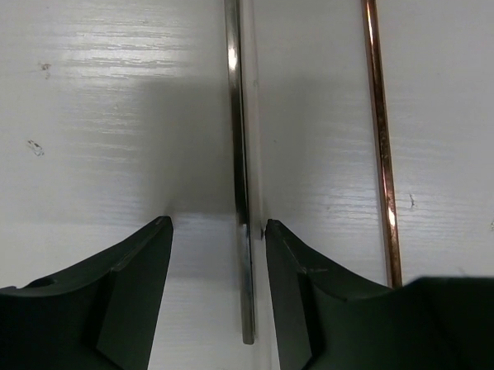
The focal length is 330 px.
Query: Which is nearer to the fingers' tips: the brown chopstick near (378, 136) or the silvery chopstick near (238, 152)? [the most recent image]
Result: The silvery chopstick
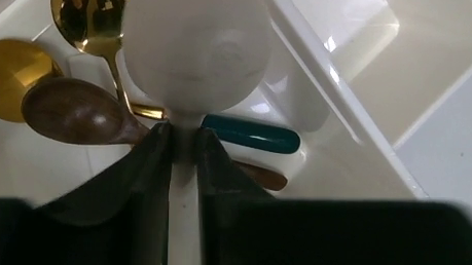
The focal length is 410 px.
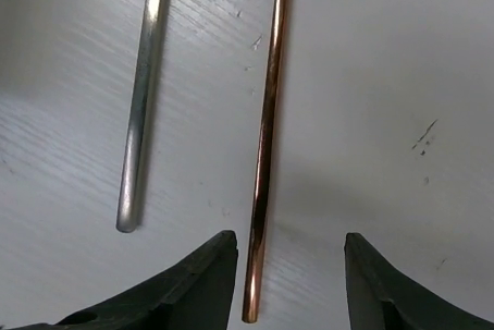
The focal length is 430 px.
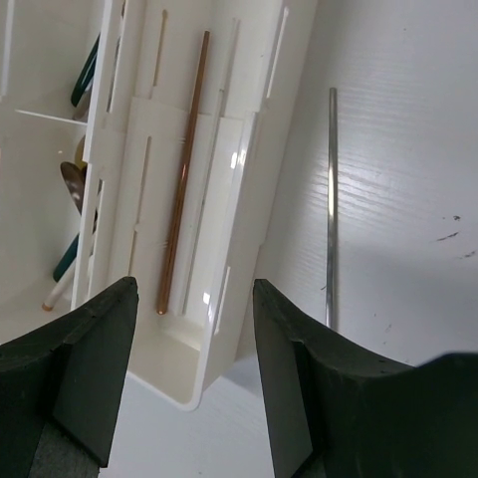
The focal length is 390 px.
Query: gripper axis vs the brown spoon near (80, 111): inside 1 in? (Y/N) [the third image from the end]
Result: N
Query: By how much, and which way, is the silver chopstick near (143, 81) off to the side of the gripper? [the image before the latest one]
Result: Left 2.1 in
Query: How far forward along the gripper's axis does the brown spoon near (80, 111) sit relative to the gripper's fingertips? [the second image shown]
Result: 1.1 in
